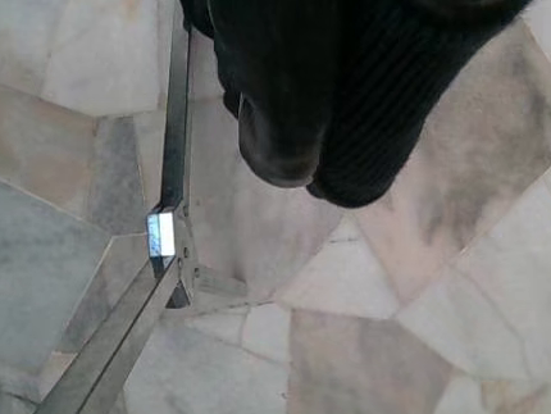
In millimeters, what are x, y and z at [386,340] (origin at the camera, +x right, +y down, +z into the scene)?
(165, 197, 751)

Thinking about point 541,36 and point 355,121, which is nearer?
point 355,121

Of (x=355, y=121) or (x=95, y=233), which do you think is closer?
(x=355, y=121)

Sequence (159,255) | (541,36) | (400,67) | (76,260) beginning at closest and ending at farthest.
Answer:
(400,67)
(159,255)
(541,36)
(76,260)

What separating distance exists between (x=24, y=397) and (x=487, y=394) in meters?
0.70

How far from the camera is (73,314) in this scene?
0.74 meters

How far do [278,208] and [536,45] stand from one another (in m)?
0.39

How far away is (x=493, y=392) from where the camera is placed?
0.78 meters

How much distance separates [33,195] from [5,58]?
0.17 m

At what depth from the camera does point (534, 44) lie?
2.008 feet

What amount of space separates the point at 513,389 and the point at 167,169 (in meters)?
0.66

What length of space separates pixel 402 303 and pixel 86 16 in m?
0.56

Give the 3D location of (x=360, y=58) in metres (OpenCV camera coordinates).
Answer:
(0.011, -0.020, 0.067)

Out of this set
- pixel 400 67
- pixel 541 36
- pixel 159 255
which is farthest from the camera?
pixel 541 36

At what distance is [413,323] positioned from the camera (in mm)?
741

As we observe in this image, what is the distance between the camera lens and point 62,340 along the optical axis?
0.76 meters

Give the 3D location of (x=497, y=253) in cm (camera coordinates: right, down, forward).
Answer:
(31.5, 6.5, 70.3)

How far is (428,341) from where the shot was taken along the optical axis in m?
0.75

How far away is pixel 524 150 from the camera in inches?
25.75

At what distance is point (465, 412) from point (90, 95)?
2.361ft

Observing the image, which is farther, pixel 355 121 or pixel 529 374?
pixel 529 374

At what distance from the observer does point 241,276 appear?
0.72 meters

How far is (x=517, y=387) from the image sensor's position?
780 mm
